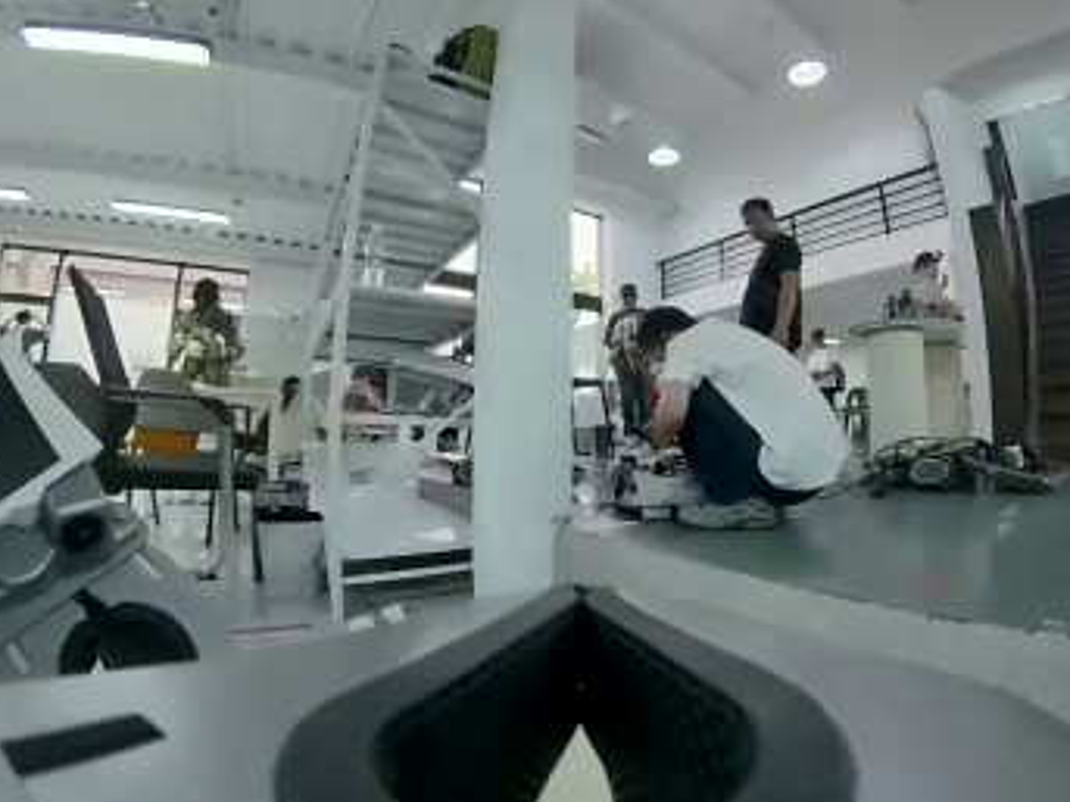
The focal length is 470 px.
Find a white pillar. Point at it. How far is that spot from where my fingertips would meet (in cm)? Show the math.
Where the fingertips would meet: at (567, 584), depth ≈ 10.7 cm
White pillar: at (522, 294), depth ≈ 147.3 cm
Forward = object depth − fingertip depth = 147.3 − 10.7 = 136.6 cm
Right of the fingertips ≈ -22.6 cm
Down from the fingertips ≈ -26.7 cm
Distance = √(forward² + right² + down²) = √(136.6² + (-22.6)² + (-26.7)²) = 141.0 cm
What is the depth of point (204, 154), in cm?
333.1
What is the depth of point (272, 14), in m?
2.08
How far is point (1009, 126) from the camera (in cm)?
468.4
